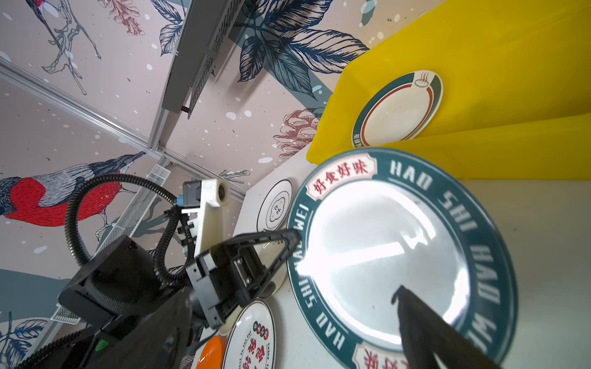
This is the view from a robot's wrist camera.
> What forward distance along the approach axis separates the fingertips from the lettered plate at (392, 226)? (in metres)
0.071 metres in the pointing direction.
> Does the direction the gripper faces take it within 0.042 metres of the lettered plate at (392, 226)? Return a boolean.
false
